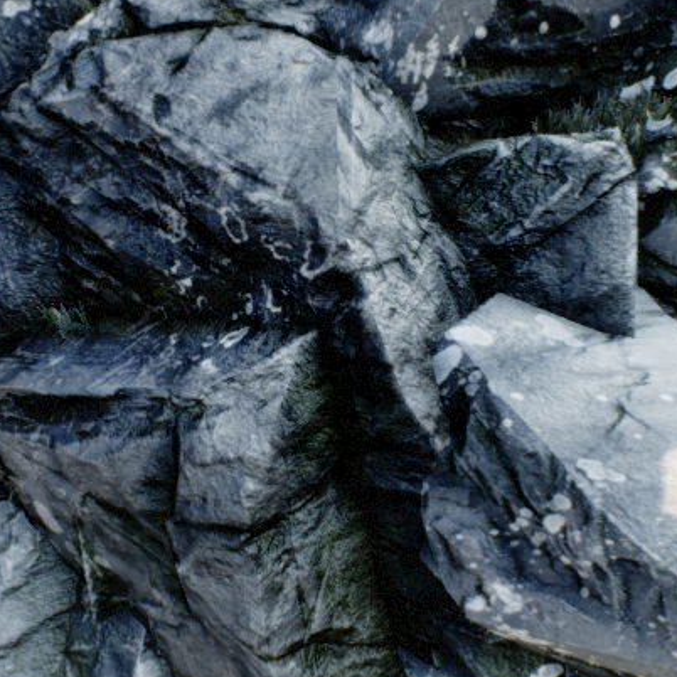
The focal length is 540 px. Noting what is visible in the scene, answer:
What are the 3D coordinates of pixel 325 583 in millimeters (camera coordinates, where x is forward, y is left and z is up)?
(5190, 150, -2226)

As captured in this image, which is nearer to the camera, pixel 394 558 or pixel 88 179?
pixel 88 179

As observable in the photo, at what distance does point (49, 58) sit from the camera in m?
4.64

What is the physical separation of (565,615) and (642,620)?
53cm

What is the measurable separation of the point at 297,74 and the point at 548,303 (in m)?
3.01

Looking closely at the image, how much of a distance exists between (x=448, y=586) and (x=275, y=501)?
1.82 meters

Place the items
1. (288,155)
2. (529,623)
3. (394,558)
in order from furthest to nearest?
1. (394,558)
2. (529,623)
3. (288,155)

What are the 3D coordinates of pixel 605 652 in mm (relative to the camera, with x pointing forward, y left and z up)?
(4459, -1936, -2294)

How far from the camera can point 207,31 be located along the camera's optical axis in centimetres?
437

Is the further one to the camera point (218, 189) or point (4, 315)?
point (4, 315)

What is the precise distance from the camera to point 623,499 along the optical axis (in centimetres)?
407

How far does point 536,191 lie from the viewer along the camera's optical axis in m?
4.76

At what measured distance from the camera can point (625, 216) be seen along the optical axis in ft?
15.8

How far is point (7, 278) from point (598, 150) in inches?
229

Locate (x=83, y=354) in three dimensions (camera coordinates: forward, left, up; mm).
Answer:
(5063, 2507, -149)

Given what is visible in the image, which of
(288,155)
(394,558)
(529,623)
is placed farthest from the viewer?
(394,558)

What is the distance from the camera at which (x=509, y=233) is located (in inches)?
193

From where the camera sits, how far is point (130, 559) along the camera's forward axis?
5319 millimetres

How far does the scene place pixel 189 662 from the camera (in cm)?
561

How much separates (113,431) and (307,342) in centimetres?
186

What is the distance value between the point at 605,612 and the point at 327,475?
2.29 metres

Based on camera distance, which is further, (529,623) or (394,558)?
(394,558)

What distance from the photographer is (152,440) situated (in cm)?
444
